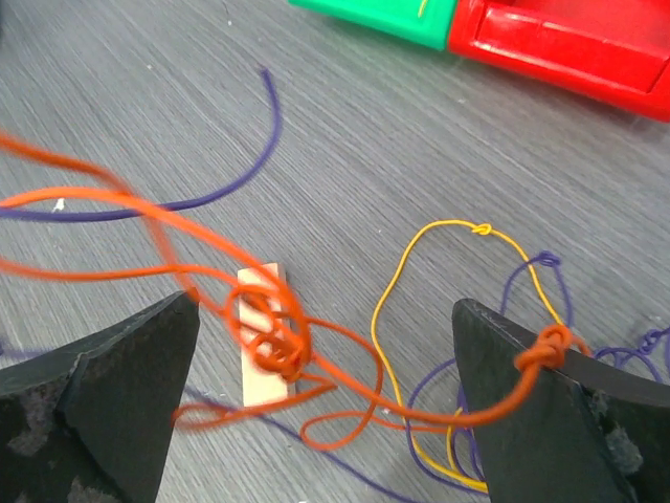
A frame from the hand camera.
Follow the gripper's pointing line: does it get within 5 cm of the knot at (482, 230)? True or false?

false

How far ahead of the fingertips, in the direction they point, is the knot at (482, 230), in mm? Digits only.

83

